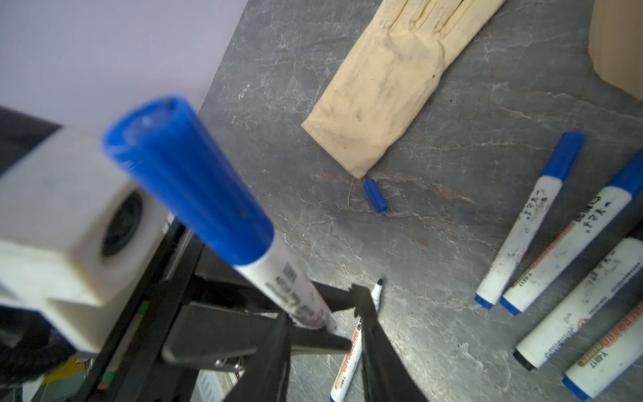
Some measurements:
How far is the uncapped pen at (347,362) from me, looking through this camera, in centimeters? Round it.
22 centimeters
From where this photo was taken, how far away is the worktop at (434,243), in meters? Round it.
0.21 meters
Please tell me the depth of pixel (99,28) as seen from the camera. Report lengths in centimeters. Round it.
42 centimeters
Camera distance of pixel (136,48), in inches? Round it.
18 inches
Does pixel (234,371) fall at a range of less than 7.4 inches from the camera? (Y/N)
Y
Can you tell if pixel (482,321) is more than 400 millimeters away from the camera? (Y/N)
N
